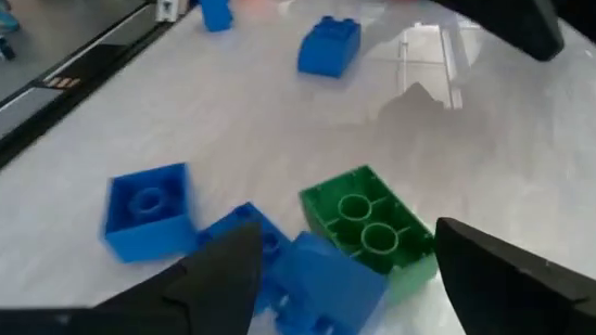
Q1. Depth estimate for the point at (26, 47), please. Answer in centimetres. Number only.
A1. 210.0

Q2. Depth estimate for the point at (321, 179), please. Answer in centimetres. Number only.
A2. 17.5

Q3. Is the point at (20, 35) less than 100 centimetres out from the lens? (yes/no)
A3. No

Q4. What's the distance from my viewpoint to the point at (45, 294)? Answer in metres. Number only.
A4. 0.141

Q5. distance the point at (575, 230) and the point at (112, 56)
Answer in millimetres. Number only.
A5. 325

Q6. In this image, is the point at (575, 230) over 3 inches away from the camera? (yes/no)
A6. Yes

